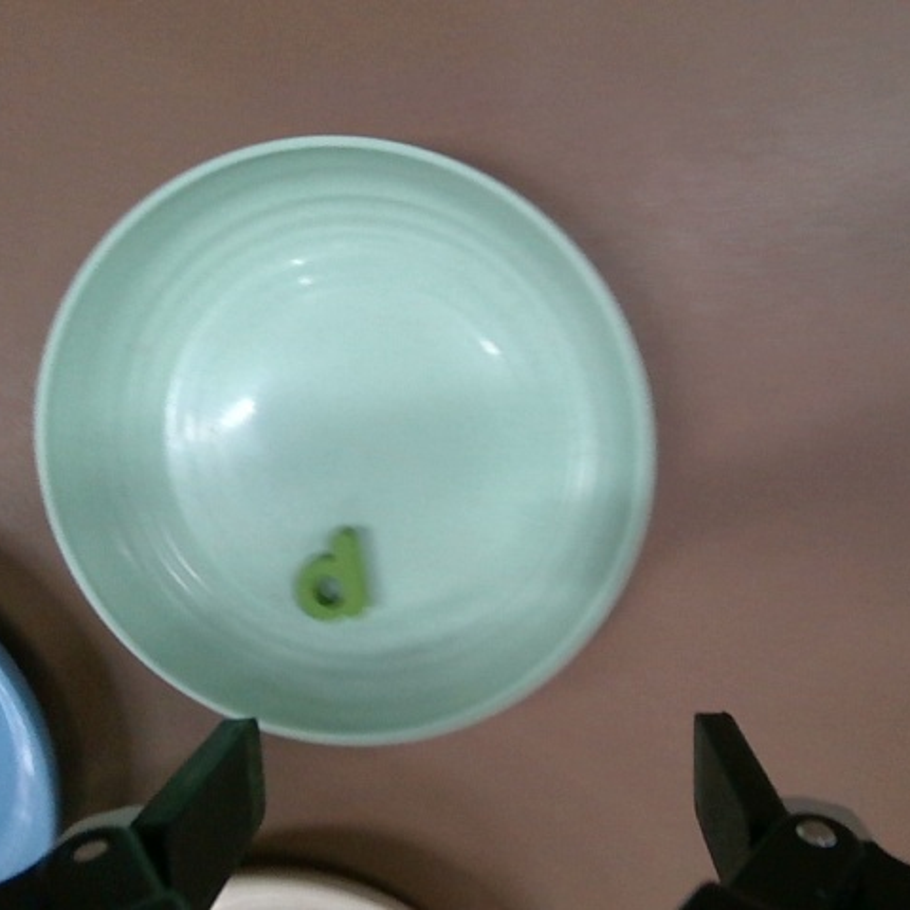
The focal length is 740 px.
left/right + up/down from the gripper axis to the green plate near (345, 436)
53 mm to the left / 56 mm up
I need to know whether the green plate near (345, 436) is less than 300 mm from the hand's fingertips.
yes
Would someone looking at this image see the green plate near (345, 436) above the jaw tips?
yes
